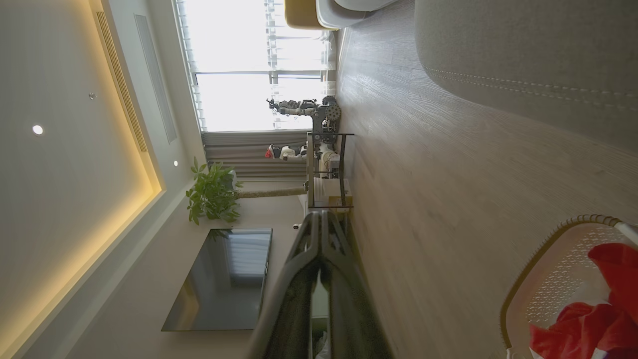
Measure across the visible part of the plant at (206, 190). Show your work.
Actual size: about 72.3 cm
Opposite edges: (185, 193), (233, 188)
Size in pixels = sqrt((233 - 185)^2 + (193 - 188)^2) = 48 px
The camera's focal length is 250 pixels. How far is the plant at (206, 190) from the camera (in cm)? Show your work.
Depth = focal length * actual size / size in pixels = 250 * 72.3 / 48 = 376.6 cm
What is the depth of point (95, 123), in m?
2.686
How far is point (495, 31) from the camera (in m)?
0.192
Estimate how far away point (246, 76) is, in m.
3.889
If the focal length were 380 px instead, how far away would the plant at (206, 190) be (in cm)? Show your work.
Depth = focal length * actual size / size in pixels = 380 * 72.3 / 48 = 572.4 cm
